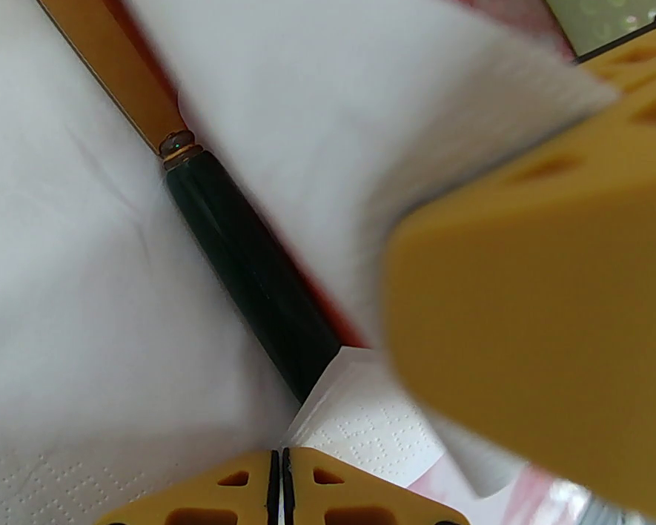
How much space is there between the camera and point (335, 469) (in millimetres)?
83

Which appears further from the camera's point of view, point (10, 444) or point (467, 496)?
point (467, 496)

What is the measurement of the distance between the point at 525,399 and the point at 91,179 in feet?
0.24

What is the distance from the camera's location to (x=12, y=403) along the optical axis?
6.6cm

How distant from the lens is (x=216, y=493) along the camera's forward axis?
74 millimetres

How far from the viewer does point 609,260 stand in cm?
2.8

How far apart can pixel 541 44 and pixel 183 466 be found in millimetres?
207

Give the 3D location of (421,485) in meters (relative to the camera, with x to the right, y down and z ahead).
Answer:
(0.027, 0.063, 0.128)

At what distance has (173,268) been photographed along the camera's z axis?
0.09 meters

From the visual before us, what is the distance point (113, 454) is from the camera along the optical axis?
0.252ft

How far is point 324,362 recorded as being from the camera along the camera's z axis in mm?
96

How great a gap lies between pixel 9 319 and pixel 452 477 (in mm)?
126

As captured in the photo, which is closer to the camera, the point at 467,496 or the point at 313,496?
the point at 313,496

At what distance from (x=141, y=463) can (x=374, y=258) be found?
0.06 m

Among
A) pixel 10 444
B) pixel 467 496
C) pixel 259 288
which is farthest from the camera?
pixel 467 496

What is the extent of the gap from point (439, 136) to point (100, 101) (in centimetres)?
6.2

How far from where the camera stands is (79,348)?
2.92 inches

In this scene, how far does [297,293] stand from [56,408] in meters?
0.05

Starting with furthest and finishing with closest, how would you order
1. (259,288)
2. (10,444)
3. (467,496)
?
(467,496)
(259,288)
(10,444)

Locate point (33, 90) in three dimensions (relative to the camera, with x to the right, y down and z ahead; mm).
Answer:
(-49, -28, 69)

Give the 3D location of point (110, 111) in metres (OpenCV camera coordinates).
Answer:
(-0.037, -0.026, 0.078)

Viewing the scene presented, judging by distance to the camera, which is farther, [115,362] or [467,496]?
[467,496]

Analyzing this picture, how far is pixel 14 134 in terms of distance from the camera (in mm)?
67
